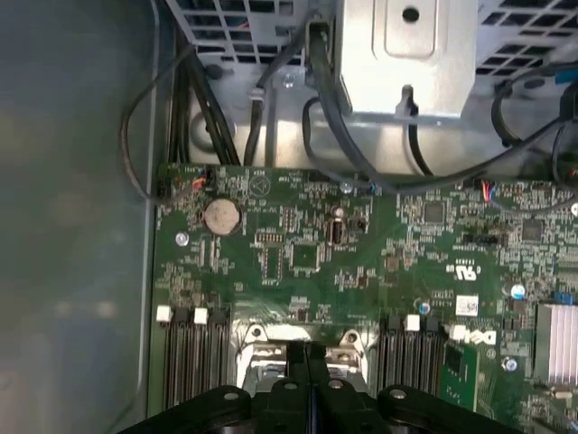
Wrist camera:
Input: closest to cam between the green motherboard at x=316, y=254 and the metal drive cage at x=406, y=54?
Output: The metal drive cage.
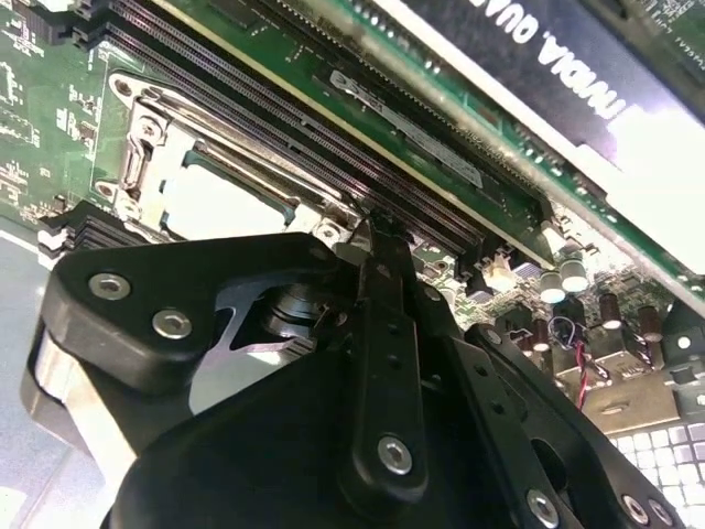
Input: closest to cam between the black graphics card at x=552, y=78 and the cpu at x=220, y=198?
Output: The black graphics card.
